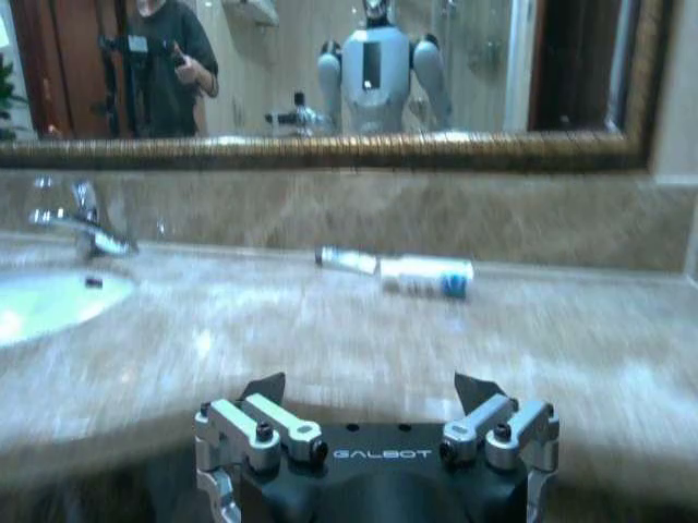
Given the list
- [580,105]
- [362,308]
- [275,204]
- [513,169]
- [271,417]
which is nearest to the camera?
[271,417]

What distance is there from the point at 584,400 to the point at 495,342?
0.102 metres

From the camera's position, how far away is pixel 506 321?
0.465m

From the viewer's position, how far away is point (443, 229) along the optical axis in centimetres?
66.0

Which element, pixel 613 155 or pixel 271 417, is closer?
pixel 271 417

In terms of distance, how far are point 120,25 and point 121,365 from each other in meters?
2.295

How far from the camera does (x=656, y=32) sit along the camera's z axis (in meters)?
0.530

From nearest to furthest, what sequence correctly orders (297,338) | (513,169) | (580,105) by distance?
(297,338) < (513,169) < (580,105)

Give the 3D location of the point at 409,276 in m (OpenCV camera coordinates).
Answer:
(0.088, 0.009, 0.548)

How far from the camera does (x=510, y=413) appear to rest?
0.481ft

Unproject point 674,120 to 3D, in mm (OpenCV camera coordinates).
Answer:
(498, -172, 545)

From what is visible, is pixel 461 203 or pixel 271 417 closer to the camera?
pixel 271 417

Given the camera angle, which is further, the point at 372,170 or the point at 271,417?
the point at 372,170

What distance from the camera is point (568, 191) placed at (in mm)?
599

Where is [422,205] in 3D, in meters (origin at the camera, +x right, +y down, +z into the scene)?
(0.131, -0.088, 0.661)

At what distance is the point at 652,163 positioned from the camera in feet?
1.855

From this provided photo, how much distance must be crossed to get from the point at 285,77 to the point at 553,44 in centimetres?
225.2

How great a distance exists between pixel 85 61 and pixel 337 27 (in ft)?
5.924

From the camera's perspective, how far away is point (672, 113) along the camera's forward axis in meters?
0.544

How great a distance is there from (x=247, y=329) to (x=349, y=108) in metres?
1.204

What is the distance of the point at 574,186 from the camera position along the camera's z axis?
1.955 ft

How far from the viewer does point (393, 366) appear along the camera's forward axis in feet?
1.256

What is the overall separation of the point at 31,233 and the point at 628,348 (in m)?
1.095
